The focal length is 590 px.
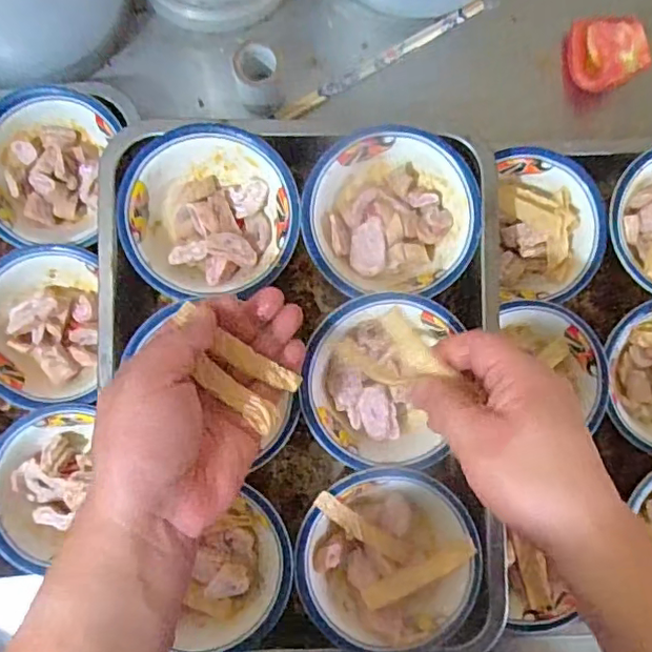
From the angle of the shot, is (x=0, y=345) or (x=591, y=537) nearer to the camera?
(x=591, y=537)

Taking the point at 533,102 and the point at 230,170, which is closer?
the point at 230,170

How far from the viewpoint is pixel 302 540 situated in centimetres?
41.6

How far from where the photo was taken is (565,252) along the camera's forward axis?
1.547 feet

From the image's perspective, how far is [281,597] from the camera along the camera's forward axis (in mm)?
410

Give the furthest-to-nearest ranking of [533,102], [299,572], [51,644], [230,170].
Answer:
[533,102] → [230,170] → [299,572] → [51,644]

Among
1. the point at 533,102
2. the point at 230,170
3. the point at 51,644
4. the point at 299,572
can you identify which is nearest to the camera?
the point at 51,644

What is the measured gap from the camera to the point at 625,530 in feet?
0.934

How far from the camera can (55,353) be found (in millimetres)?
474

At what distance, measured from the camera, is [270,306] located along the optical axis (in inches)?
14.81

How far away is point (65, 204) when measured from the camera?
48.3 centimetres

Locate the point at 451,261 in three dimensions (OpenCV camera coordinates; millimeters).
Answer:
(92, -47, 433)

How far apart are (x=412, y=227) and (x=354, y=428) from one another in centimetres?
15.7

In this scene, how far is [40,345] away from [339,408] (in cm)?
24.6

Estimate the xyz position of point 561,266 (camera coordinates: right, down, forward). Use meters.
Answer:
(0.189, -0.048, 0.476)

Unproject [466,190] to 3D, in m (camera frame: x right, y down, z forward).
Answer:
(0.102, -0.098, 0.428)

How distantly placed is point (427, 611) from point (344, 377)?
0.177 meters

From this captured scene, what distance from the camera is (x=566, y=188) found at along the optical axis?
0.476m

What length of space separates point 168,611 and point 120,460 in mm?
81

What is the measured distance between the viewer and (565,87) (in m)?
0.523

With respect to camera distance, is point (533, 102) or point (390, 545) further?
point (533, 102)

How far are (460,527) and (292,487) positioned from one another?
0.127 m
